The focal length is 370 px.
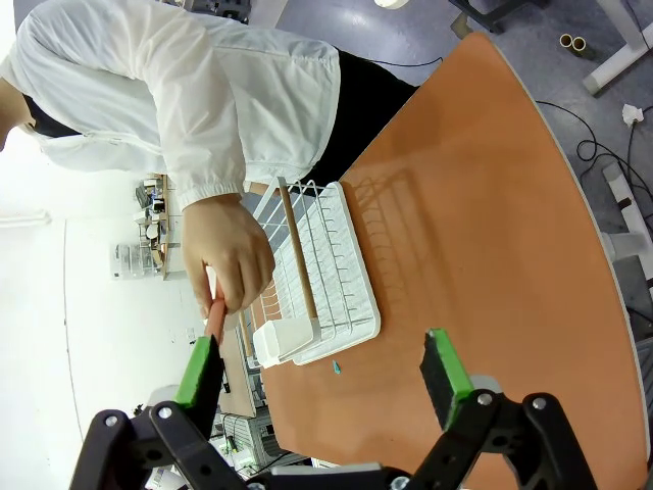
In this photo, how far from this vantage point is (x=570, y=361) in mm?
339

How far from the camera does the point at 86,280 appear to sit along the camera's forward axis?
431.4 centimetres

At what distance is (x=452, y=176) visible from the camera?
19.28 inches

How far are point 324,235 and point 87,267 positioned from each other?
193.66 inches

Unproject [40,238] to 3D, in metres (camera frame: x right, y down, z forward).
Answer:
(-4.065, -0.193, 4.108)

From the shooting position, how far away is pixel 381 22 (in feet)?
5.347

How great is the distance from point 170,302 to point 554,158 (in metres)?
5.314

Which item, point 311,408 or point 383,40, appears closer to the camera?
point 311,408

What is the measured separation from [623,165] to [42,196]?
5.713m

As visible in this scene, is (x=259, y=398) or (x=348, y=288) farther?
(x=259, y=398)

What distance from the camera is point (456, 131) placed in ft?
1.556

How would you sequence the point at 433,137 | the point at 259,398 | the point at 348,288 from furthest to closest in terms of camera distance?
1. the point at 259,398
2. the point at 348,288
3. the point at 433,137

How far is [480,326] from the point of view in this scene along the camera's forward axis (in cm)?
46.1

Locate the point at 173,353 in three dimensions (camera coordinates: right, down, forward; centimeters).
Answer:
(-213.3, 141.6, 471.3)

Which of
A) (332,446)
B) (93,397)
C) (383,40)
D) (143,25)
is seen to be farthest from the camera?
(93,397)

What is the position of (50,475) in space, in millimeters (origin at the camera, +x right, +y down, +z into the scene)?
(-3450, 2783, 3009)

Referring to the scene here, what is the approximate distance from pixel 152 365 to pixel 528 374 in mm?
5028

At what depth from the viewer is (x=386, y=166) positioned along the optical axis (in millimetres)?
620

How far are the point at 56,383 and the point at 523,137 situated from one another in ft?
16.928

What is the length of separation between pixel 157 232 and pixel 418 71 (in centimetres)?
410.5

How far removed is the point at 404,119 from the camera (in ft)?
1.862

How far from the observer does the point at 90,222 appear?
4.641 meters

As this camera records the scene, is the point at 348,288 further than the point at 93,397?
No
